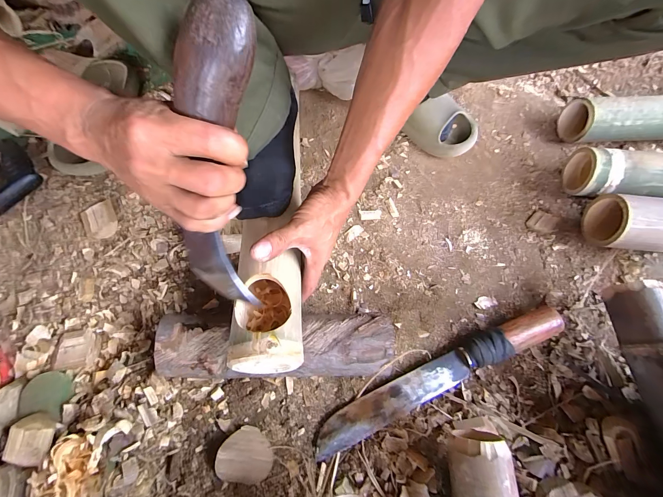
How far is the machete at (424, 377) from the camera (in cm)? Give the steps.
Endpoints: (316, 444), (557, 313)
Actual size ≈ 34.1 cm
Size in pixels = sqrt((557 - 316)^2 + (444 - 313)^2) = 274 px
Focal length ≈ 290 px
Distance from the camera = focal length * actual size / size in pixels = 290 * 34.1 / 274 = 36.1 cm
